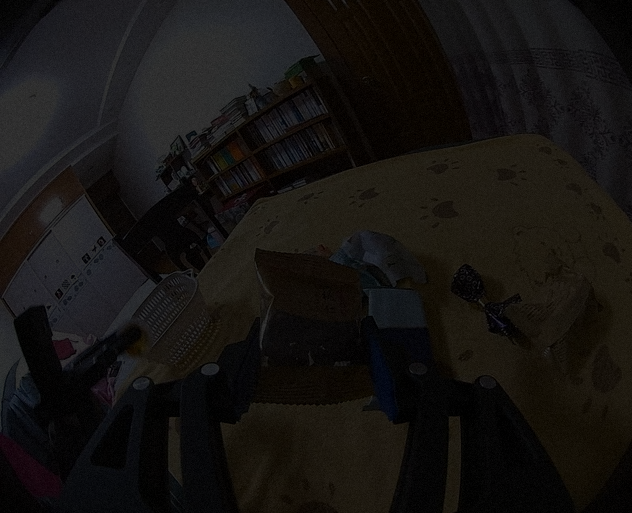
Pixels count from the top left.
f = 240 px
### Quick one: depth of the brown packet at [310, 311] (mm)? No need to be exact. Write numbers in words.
one hundred six millimetres

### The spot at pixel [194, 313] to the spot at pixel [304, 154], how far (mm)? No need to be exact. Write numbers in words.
one thousand six hundred eighty-two millimetres

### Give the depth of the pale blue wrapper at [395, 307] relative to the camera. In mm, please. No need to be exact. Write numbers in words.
two hundred four millimetres

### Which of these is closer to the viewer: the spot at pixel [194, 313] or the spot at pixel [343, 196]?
the spot at pixel [194, 313]

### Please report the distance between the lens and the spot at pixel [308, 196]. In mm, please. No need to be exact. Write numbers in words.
five hundred fifty-six millimetres

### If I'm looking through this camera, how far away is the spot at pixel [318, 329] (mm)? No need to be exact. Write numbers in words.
one hundred three millimetres

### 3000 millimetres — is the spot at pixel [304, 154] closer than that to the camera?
yes

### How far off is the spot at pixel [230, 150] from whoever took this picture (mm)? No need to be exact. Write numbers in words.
two thousand ten millimetres

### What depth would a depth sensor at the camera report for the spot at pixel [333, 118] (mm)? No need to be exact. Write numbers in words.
one thousand four hundred millimetres

